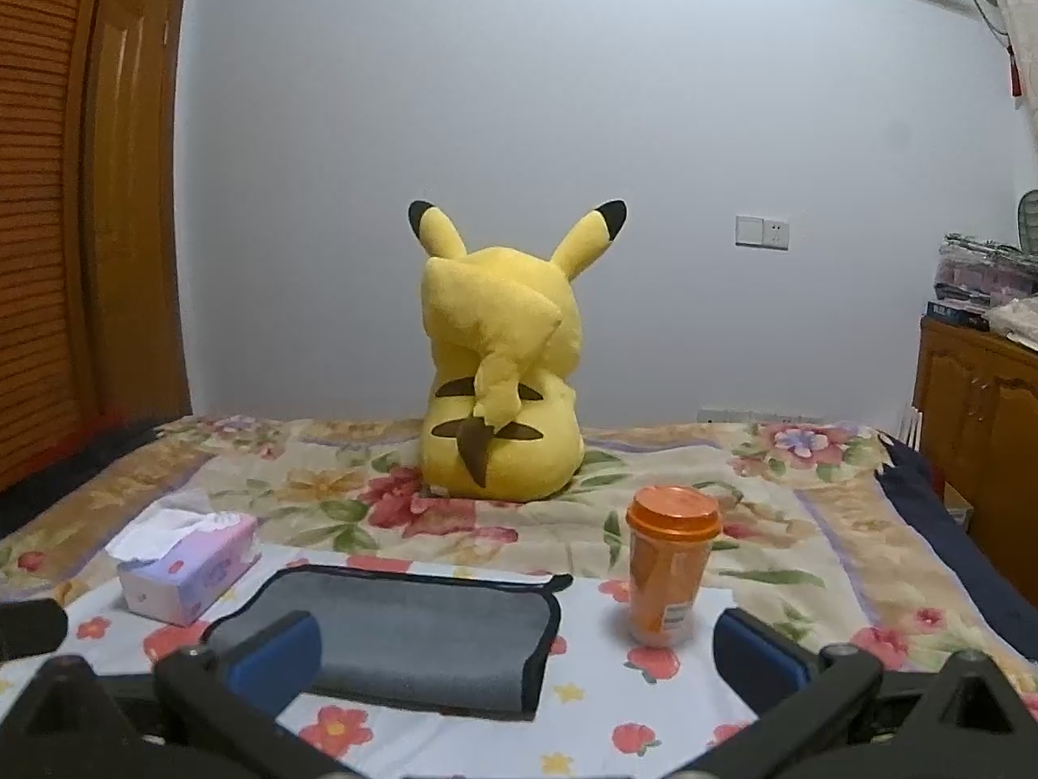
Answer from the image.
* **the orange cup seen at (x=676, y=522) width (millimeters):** 65
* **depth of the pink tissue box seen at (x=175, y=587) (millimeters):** 490
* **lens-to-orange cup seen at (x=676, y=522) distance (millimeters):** 465
